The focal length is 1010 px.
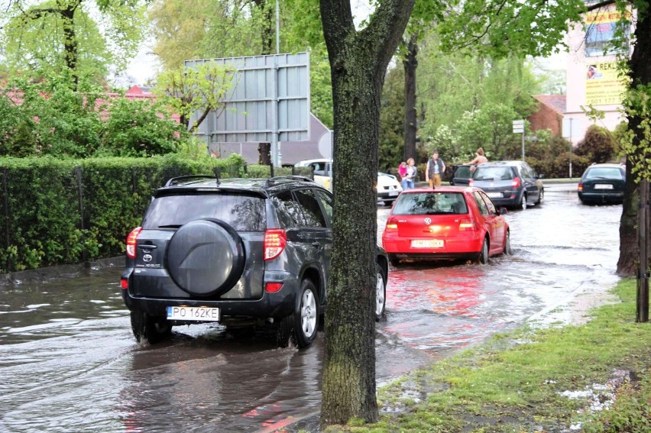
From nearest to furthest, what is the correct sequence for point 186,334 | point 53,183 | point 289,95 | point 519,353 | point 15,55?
point 519,353, point 186,334, point 53,183, point 289,95, point 15,55

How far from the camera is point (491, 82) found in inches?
2768

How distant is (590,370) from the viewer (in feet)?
27.8

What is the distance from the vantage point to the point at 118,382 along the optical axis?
8578 millimetres

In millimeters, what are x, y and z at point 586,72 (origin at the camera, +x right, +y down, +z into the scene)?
(19694, -10842, 76312)

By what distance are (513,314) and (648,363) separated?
3.91 meters

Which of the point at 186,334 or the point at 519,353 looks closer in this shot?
the point at 519,353

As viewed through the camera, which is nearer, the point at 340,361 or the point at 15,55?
the point at 340,361

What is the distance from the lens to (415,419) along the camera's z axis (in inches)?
265

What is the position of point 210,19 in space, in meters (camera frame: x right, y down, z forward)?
(-4.71, -8.07, 41.41)

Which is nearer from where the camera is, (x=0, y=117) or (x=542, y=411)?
(x=542, y=411)

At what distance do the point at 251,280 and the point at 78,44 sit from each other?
2823cm

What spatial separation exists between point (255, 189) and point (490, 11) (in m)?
9.06

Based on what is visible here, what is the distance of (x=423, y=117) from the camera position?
72.1m

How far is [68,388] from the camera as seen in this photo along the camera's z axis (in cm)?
839

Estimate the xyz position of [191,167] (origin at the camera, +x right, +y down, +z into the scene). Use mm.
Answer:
(-2849, -1039, 21484)

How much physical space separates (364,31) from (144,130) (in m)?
16.9

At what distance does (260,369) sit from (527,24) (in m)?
9.89

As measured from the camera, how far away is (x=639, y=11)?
15.4 meters

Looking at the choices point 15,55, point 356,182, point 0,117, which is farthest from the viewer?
point 15,55

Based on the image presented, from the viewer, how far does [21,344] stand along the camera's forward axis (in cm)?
1052

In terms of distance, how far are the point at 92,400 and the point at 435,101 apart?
63306 millimetres

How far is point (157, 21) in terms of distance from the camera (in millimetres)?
73250
